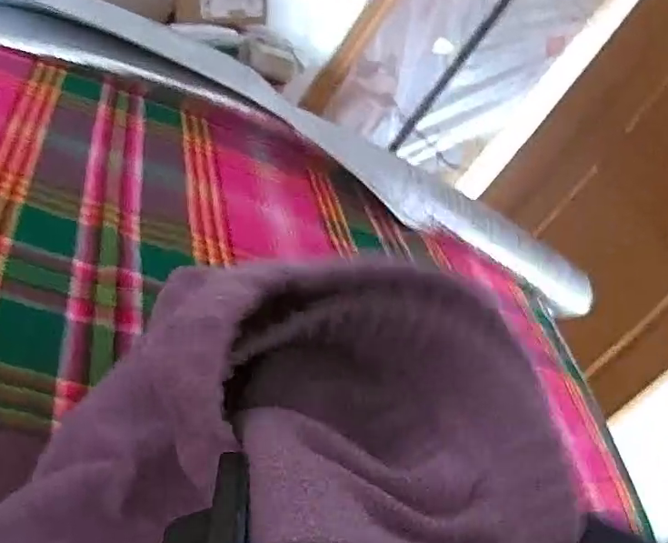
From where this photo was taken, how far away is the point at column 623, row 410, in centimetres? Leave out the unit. 121.3
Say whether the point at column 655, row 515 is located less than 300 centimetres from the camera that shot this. yes
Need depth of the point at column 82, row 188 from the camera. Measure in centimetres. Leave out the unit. 33.1
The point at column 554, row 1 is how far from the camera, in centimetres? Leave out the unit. 161.9
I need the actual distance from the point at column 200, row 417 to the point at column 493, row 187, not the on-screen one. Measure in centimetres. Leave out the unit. 198.7
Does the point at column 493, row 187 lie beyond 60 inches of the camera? yes
